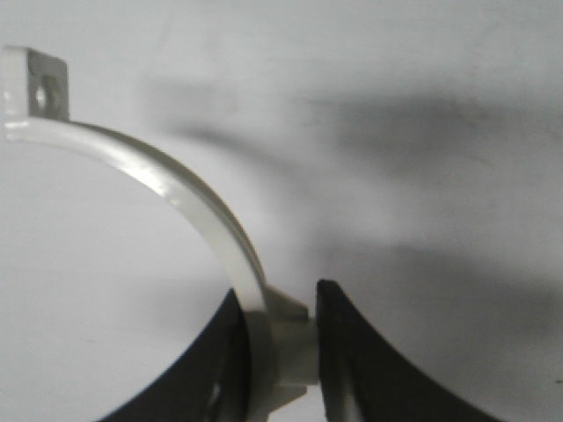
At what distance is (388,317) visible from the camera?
0.559 ft

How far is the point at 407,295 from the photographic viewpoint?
169 mm

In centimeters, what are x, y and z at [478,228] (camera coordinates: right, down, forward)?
(7.5, 1.0, 16.3)

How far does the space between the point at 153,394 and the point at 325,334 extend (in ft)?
0.112

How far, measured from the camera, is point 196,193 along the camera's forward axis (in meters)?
0.098

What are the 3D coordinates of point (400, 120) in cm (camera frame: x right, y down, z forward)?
(4.5, -3.0, 15.9)

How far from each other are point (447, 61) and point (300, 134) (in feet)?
0.190

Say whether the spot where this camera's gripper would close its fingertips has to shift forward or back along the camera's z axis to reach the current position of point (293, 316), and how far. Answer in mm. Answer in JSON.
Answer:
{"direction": "back", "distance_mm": 21}

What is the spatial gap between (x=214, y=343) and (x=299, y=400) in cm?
11.2

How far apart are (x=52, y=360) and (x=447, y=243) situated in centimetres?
16.5

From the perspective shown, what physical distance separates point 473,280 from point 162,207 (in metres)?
0.123

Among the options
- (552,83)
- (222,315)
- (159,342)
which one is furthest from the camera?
(159,342)

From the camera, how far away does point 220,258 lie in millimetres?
98

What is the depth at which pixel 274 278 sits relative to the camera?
17.1cm

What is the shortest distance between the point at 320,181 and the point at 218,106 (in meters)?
0.047

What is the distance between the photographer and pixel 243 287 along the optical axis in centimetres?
9.9

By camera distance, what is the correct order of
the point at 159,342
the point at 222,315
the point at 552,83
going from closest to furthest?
the point at 222,315
the point at 552,83
the point at 159,342

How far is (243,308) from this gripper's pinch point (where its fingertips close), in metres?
0.022

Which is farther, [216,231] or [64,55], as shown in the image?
[64,55]

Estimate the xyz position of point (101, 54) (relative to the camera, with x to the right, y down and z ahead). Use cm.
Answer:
(-6.5, -5.4, 16.1)

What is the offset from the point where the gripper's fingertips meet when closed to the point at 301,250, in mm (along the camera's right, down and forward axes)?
(6, -13, 52)

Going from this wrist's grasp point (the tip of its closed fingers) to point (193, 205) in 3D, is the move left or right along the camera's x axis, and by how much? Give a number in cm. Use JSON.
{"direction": "left", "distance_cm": 2.2}

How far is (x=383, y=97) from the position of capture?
158 millimetres

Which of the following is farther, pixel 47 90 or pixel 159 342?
pixel 159 342

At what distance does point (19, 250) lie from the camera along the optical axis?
0.174 meters

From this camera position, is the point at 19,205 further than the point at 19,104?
Yes

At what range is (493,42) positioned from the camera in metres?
0.153
